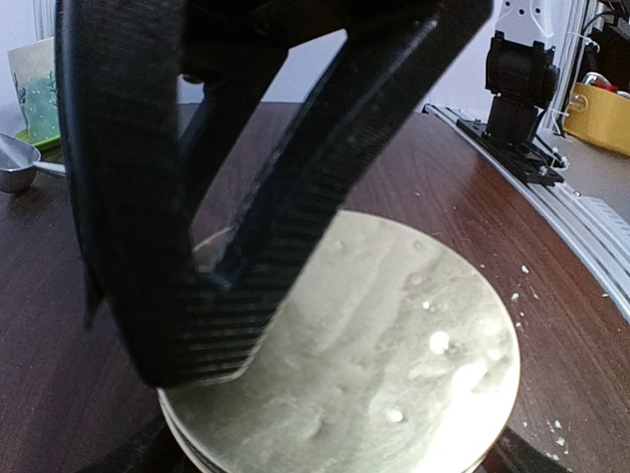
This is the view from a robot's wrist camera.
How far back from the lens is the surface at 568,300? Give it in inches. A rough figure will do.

It's 7 inches away.

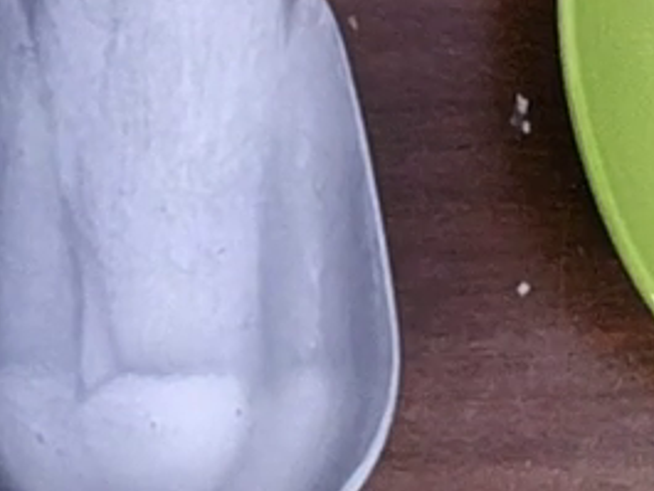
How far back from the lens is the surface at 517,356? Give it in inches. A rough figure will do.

It's 7 inches away.

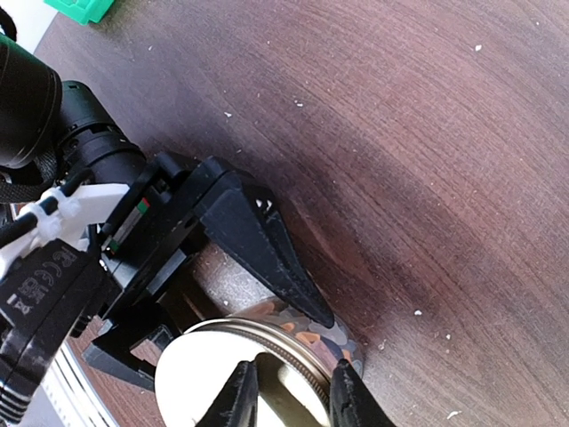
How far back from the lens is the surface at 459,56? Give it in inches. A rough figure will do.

It's 5 inches away.

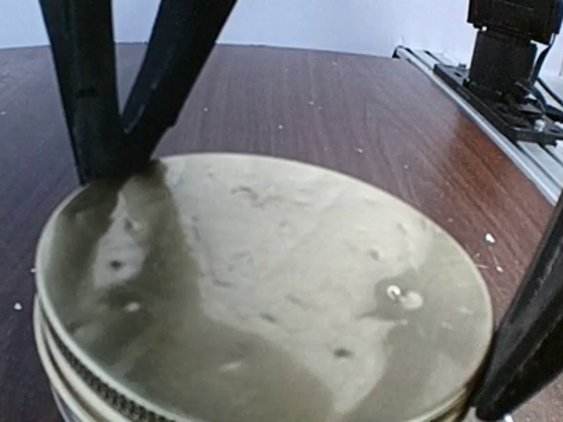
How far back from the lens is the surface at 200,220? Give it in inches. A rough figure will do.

It's 3 inches away.

